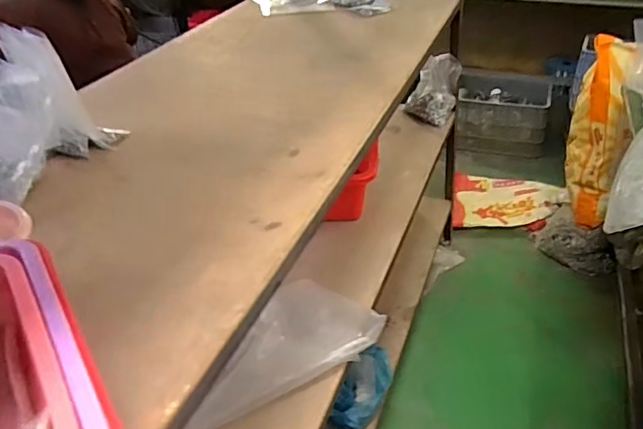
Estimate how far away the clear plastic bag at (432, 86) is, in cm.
174.3
